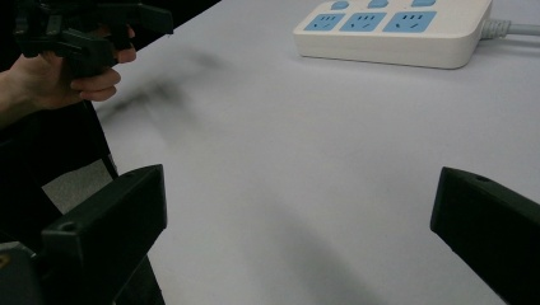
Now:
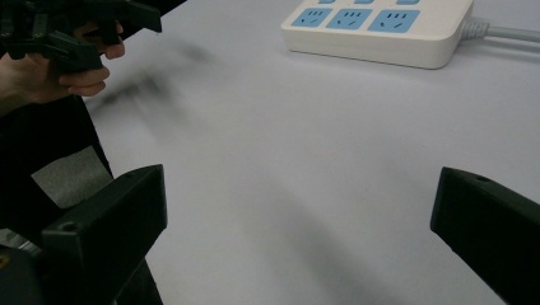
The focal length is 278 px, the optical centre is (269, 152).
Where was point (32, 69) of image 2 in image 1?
[45, 72]
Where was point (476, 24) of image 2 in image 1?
[497, 22]
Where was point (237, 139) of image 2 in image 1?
[249, 141]
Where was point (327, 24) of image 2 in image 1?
[341, 28]
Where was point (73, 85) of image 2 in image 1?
[84, 90]
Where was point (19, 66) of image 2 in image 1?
[32, 69]
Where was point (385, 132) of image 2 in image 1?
[404, 132]
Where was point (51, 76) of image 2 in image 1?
[63, 81]
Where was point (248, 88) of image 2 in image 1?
[260, 92]
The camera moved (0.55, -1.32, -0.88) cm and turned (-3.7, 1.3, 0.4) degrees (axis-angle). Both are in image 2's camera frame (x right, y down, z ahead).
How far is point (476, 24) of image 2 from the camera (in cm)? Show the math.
In image 1: (497, 22)
Lens distortion: small
Without the rotation = (497, 22) rotated by (3.7, -1.3, -0.4) degrees = (493, 0)
Parallax in y = 0 − 24 = -24 px
Pixels from centre = 0 − 152 = -152 px
Depth = (focal length × move down − pixels from centre × move ahead) / parallax = (278 × (-1.32) − (-152) × (-0.88)) / (-24) = (-366.96 − 133.76) / (-24) = -500.72 / (-24) = 20.9 cm
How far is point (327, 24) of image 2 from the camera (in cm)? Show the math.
In image 1: (341, 28)
Lens distortion: small
Without the rotation = (341, 28) rotated by (3.7, -1.3, -0.4) degrees = (336, 6)
Parallax in y = 6 − 24 = -18 px
Pixels from centre = 6 − 152 = -146 px
Depth = (focal length × move down − pixels from centre × move ahead) / parallax = (278 × (-1.32) − (-146) × (-0.88)) / (-18) = (-366.96 − 128.48) / (-18) = -495.44 / (-18) = 27.5 cm
